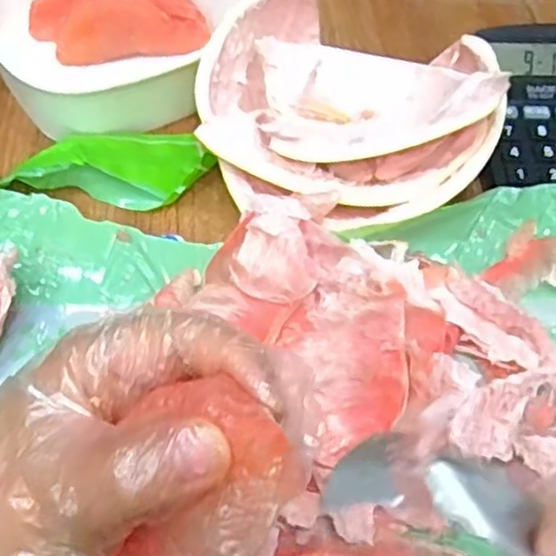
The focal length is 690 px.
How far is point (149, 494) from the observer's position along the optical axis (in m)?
0.157

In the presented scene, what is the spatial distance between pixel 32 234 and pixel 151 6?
0.190m

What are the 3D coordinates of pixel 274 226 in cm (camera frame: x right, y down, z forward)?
(-0.2, -2.6, 34.9)

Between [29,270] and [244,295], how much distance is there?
131 mm

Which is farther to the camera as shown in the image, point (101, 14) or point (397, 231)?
point (101, 14)

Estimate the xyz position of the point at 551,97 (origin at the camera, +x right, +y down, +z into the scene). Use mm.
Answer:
(181, -119, 464)

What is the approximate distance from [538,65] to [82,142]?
1.004ft

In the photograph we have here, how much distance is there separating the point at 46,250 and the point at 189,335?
22.2cm

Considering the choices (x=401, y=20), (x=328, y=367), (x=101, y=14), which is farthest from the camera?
(x=401, y=20)

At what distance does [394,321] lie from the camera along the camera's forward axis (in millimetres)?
311

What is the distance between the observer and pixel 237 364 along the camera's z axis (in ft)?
0.593

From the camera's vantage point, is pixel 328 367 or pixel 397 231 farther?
pixel 397 231

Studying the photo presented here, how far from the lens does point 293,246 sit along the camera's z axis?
0.346 m

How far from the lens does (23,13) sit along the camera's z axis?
1.613 feet

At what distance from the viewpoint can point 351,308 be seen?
12.27 inches

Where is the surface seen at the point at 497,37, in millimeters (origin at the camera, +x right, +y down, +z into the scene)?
(150, -165, 481)

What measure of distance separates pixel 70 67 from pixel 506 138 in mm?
305

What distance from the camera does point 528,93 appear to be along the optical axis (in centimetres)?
46.4

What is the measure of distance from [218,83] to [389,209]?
0.421 feet

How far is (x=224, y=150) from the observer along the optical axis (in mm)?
374

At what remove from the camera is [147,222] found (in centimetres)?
40.9

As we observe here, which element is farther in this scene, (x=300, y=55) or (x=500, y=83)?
(x=300, y=55)

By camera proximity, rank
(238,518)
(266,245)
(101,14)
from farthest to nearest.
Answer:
(101,14)
(266,245)
(238,518)
